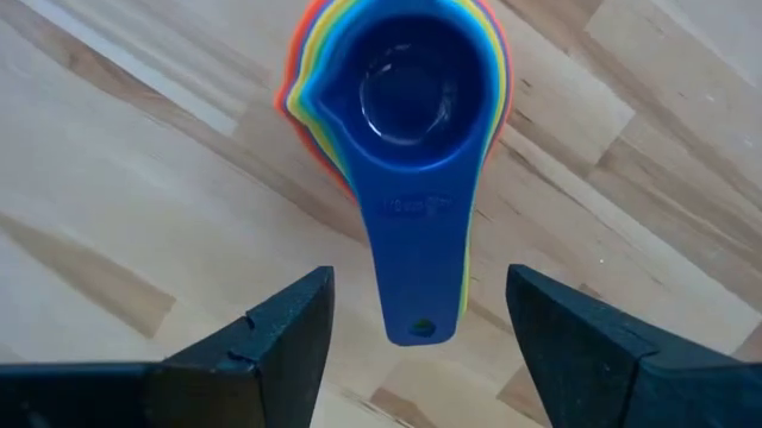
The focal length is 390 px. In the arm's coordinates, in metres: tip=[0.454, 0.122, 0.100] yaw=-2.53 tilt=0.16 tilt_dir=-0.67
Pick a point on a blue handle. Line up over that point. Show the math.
Blue handle: at (410, 262)
Where the gripper would land: (420, 244)
Error right in the image: about -0.004 m
Error up in the image: about -0.008 m
Image right, in the arm's axes = (cos(yaw), sin(yaw)) = (cos(-2.53), sin(-2.53)) = (-0.819, -0.574)
Image up, in the arm's axes = (-sin(yaw), cos(yaw)) = (0.574, -0.819)
Move = error right * image right + error up * image up = -0.004 * (-0.819, -0.574) + (-0.008) * (0.574, -0.819) = (-0.001, 0.009) m
Goal = tip + move = (0.454, 0.122) + (-0.001, 0.009) = (0.453, 0.131) m
Length of the move = sqrt((-0.001)^2 + 0.009^2) = 0.009 m
Lined up to begin with (within 0.02 m)? 0.009 < 0.02, so yes
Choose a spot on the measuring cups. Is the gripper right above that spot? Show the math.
Measuring cups: at (399, 107)
Where the gripper would land: (420, 244)
Error right in the image: about -0.009 m
Error up in the image: about 0.050 m
Image right, in the arm's axes = (cos(yaw), sin(yaw)) = (cos(-2.53), sin(-2.53)) = (-0.819, -0.574)
Image up, in the arm's axes = (-sin(yaw), cos(yaw)) = (0.574, -0.819)
Move = error right * image right + error up * image up = -0.009 * (-0.819, -0.574) + 0.050 * (0.574, -0.819) = (0.036, -0.036) m
Goal = tip + move = (0.454, 0.122) + (0.036, -0.036) = (0.490, 0.086) m
Length of the move = sqrt(0.036^2 + (-0.036)^2) = 0.051 m
Lined up (within 0.02 m)? 0.051 >= 0.02, so no
